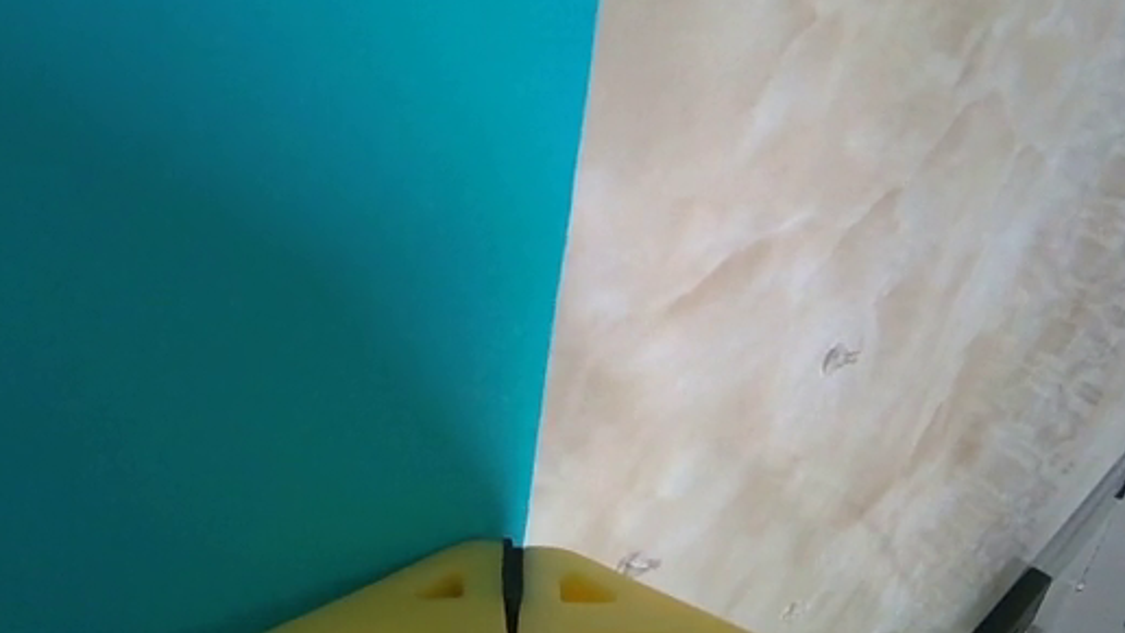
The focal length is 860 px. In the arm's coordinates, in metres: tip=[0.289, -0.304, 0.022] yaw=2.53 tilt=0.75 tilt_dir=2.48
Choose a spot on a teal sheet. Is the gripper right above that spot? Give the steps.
Teal sheet: at (208, 40)
Where the gripper would land: (478, 561)
Offset right in the picture ≈ -0.023 m
Offset up in the picture ≈ 0.062 m
Picture right, in the arm's axes = (cos(yaw), sin(yaw)) = (cos(2.53), sin(2.53)) = (-0.819, 0.574)
Picture up, in the arm's axes = (-sin(yaw), cos(yaw)) = (-0.574, -0.819)
Move = offset right · picture right + offset up · picture up = -0.023 · (-0.819, 0.574) + 0.062 · (-0.574, -0.819) = (-0.017, -0.064) m
Target = tip + move = (0.289, -0.304) + (-0.017, -0.064) = (0.272, -0.368) m
Length of the move = √((-0.017)² + (-0.064)²) = 0.066 m
Lined up (within 0.02 m)? 0.066 ≥ 0.02, so no
